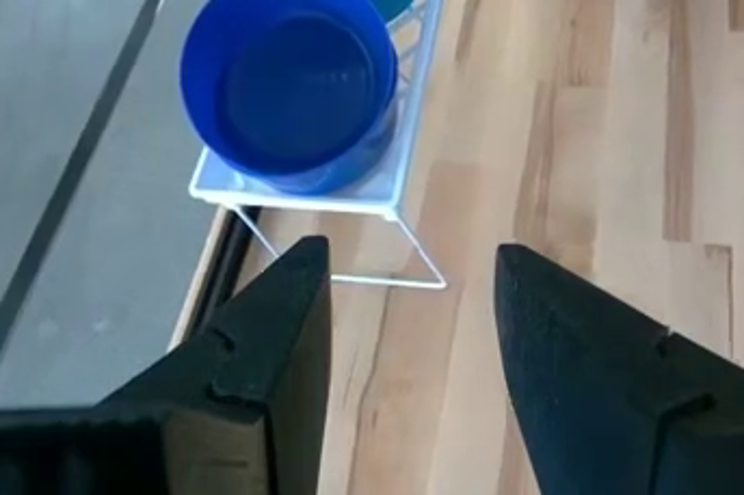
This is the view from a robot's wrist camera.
Input: To keep away from the white rack located at [223, 186], should the gripper head left or head right?
Output: right
Input: Would the fingertips stop short of being level with the white rack located at [223, 186] if the gripper moved 0.67 meters the way it points? Yes or no?
Output: no
